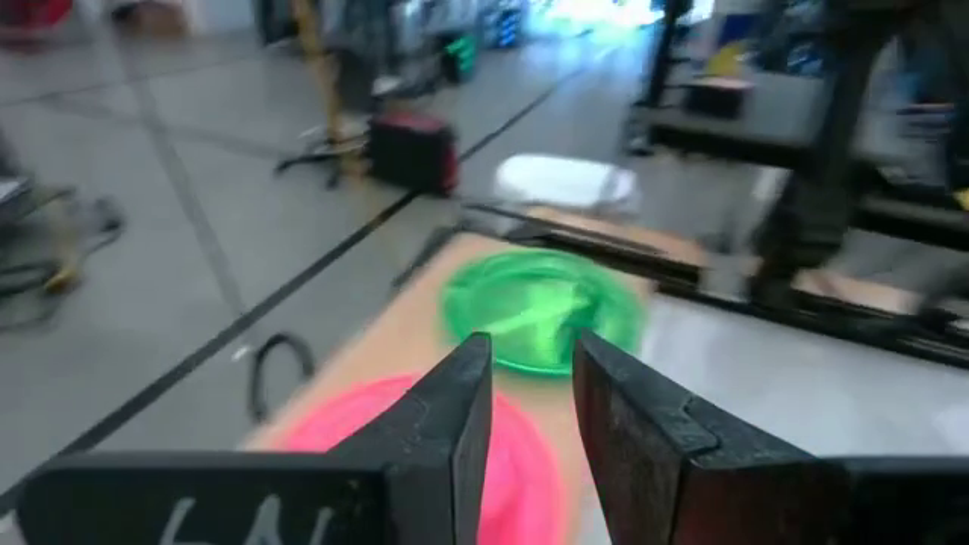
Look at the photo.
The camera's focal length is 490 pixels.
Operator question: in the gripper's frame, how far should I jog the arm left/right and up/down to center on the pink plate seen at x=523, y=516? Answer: 1 cm to the right and 16 cm down.
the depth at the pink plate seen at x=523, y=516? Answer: 27 cm.
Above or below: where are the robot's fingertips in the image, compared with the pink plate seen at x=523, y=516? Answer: Above.
